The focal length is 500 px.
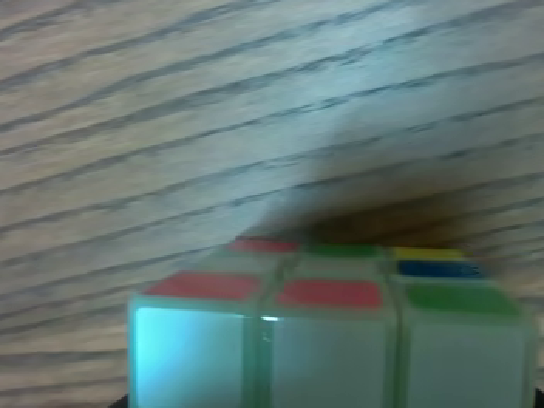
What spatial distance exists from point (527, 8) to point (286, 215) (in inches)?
2.85

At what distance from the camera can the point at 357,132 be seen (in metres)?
0.117

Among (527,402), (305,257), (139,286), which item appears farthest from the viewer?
(139,286)

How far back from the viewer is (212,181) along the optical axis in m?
0.124

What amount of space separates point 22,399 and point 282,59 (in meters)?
0.111

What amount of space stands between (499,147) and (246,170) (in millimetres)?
60

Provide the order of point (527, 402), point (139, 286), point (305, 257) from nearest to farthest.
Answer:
point (527, 402)
point (305, 257)
point (139, 286)

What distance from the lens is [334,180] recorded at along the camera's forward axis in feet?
0.388

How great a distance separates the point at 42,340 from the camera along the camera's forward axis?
0.135m

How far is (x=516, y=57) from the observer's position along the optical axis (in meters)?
0.109

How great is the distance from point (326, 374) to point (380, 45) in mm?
78

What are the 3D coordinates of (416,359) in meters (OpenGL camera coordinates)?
(0.019, -0.021, -0.064)

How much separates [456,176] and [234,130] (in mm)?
54

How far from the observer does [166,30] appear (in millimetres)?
123

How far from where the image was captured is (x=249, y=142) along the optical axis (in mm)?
121

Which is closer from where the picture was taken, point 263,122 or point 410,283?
point 410,283

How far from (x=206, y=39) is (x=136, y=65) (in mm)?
18

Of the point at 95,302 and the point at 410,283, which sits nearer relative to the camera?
the point at 410,283

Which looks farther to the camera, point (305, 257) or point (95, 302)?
point (95, 302)

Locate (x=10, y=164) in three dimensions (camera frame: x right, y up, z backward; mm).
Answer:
(-65, 10, -133)

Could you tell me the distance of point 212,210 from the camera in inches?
4.89

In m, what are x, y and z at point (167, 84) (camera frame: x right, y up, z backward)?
(-0.024, 0.028, -0.124)

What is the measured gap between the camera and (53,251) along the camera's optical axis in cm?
13.3
